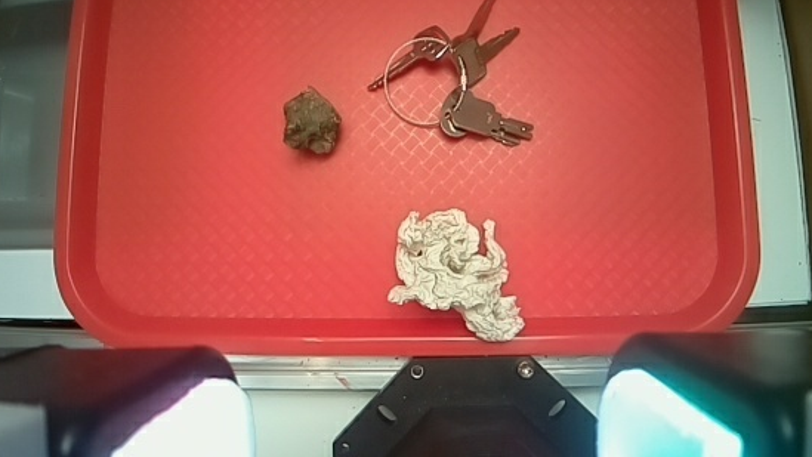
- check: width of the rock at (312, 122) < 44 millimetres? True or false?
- true
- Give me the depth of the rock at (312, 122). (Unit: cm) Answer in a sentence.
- Seen from the camera, the rock at (312, 122) lies at a depth of 27.1 centimetres.
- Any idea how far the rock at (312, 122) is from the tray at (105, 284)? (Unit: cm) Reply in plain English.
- Straight-line distance, the rock at (312, 122) to the tray at (105, 284): 16.4 centimetres.
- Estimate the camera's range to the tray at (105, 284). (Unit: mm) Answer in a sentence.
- The distance from the camera to the tray at (105, 284) is 291 millimetres.
